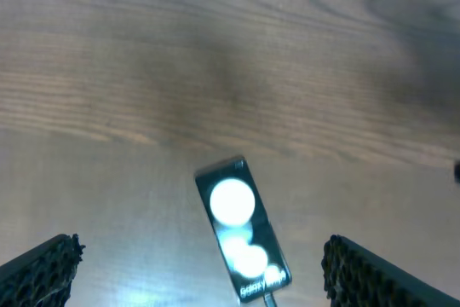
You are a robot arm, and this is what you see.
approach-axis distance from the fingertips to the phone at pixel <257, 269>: 16.6cm.
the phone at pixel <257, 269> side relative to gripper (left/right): Right.
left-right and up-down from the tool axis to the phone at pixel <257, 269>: 6.7cm to the right, 19.7cm down.
